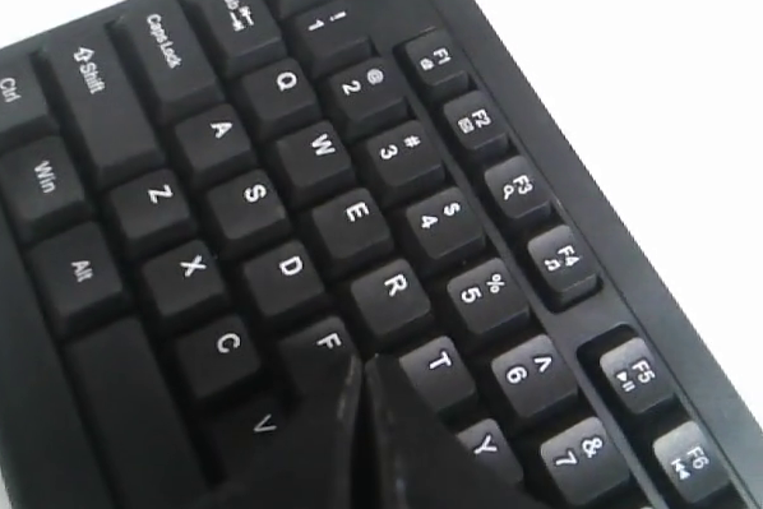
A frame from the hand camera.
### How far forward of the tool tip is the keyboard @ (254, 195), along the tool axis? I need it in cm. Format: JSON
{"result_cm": 3.6}

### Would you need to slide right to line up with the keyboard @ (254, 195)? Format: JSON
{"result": false}

